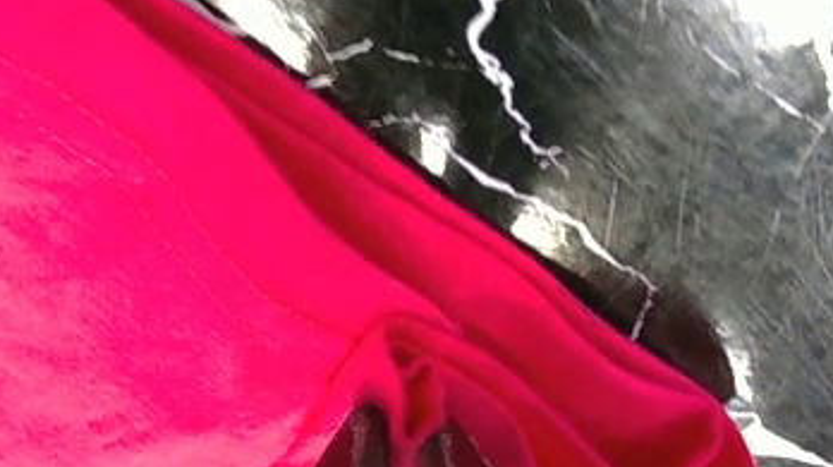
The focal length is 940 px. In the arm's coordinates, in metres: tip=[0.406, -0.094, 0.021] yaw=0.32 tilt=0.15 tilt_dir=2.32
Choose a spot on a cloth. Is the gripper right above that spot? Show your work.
Cloth: pixel (22, 281)
Where the gripper would land: (400, 431)
Offset right in the picture ≈ -0.056 m
Offset up in the picture ≈ 0.026 m
Picture right, in the arm's axes = (cos(yaw), sin(yaw)) = (cos(0.32), sin(0.32)) = (0.949, 0.315)
Picture up, in the arm's axes = (-sin(yaw), cos(yaw)) = (-0.315, 0.949)
Move = offset right × picture right + offset up × picture up = -0.056 × (0.949, 0.315) + 0.026 × (-0.315, 0.949) = (-0.061, 0.007) m
Goal = tip + move = (0.406, -0.094) + (-0.061, 0.007) = (0.345, -0.087) m
Distance to move = √((-0.061)² + 0.007²) = 0.061 m
Lined up (within 0.02 m)? 0.061 ≥ 0.02, so no
